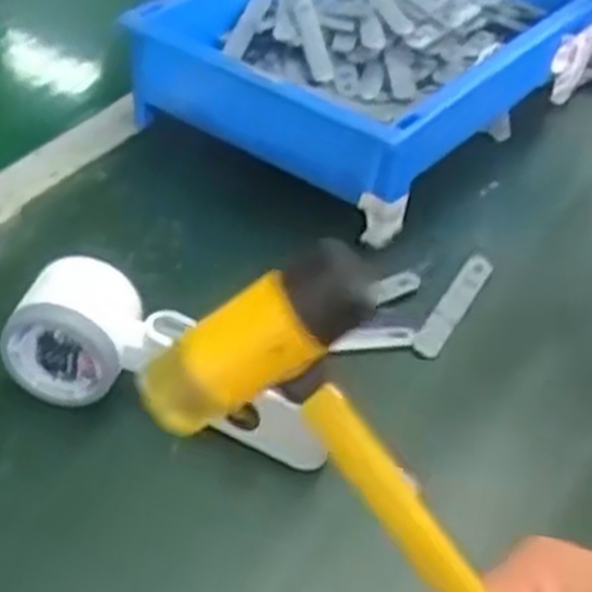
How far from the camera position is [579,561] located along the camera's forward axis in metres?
0.311

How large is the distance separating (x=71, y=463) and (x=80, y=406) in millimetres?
33

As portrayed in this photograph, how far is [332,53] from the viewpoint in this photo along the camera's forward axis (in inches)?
26.99

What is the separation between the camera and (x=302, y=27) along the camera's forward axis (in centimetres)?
70.1

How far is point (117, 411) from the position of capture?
1.612ft

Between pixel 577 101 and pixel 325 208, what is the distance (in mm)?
306

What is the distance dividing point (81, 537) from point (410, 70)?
1.279 feet

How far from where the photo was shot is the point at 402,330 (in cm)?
56.5

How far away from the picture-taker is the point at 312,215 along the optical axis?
619mm

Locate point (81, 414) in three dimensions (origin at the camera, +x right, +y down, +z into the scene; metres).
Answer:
(-0.106, 0.059, 0.490)

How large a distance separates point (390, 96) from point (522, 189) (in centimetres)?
11.6

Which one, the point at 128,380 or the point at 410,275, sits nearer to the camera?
the point at 128,380

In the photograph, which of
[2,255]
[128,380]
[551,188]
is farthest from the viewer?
[551,188]

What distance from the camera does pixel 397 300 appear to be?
58.8 cm

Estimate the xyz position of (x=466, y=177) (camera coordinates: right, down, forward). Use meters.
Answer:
(0.115, -0.081, 0.705)

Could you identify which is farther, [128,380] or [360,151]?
[360,151]

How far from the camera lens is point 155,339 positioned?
478 mm

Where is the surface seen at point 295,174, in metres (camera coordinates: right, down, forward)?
(-0.001, -0.075, 0.628)

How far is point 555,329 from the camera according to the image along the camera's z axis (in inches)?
23.24

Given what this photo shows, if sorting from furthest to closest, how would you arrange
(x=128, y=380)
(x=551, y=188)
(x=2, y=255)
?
1. (x=551, y=188)
2. (x=2, y=255)
3. (x=128, y=380)

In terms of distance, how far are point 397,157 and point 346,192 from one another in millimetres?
45

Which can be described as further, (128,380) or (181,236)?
(181,236)
